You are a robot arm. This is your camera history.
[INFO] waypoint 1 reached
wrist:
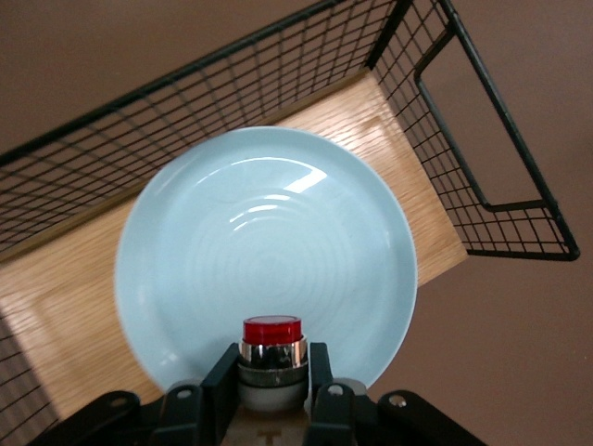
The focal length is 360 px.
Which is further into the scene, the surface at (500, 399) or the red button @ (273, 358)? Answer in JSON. {"answer": "surface at (500, 399)"}
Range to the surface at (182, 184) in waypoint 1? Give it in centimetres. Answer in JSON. {"answer_cm": 20.9}
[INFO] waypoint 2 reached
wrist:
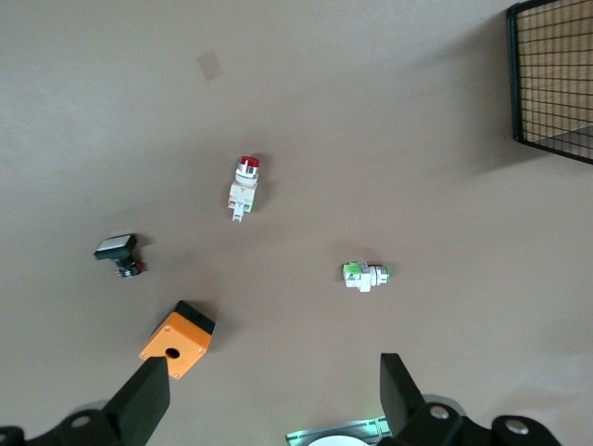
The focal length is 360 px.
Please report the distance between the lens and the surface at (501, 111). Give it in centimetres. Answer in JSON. {"answer_cm": 44.8}
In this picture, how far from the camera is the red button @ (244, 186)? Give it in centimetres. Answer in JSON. {"answer_cm": 46.1}
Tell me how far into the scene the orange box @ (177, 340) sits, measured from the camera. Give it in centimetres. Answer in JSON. {"answer_cm": 51.6}
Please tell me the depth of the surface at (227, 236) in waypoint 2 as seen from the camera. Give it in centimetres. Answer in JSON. {"answer_cm": 52.0}
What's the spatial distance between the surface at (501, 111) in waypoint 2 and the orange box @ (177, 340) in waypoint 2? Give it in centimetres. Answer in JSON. {"answer_cm": 53.3}
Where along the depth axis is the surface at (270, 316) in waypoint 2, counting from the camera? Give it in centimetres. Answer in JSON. {"answer_cm": 57.7}
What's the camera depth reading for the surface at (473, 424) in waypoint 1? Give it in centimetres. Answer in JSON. {"answer_cm": 41.4}
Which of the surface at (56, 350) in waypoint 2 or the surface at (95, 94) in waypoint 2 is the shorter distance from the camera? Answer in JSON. {"answer": "surface at (95, 94) in waypoint 2"}
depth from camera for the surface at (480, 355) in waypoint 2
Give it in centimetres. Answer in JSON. {"answer_cm": 60.7}
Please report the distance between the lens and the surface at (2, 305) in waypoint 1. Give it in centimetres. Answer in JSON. {"answer_cm": 23.2}
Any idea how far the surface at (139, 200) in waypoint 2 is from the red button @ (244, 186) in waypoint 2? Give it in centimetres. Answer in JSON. {"answer_cm": 15.8}
